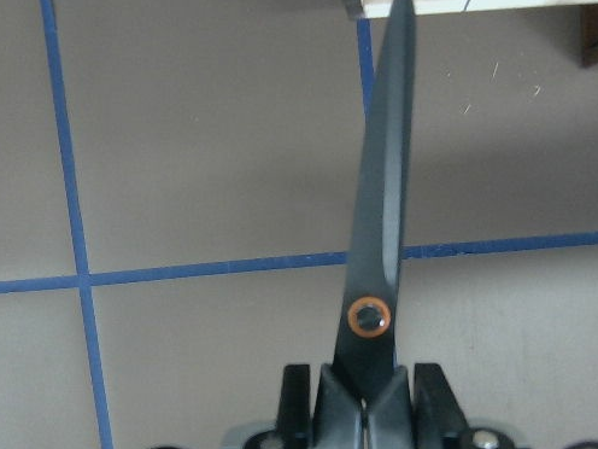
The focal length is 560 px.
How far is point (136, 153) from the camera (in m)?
0.438
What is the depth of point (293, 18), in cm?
42.6
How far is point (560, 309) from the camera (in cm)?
43.1
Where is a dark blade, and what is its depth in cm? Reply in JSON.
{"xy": [364, 362], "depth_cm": 13.6}
